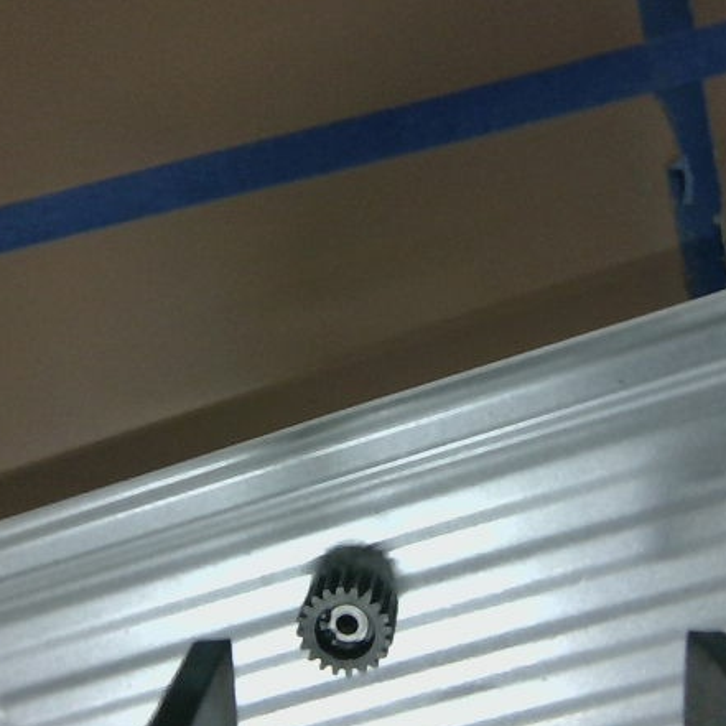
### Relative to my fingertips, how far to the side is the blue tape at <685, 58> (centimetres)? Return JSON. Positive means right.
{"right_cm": 4.7}

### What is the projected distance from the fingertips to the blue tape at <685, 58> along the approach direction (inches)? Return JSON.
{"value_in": 0.4}

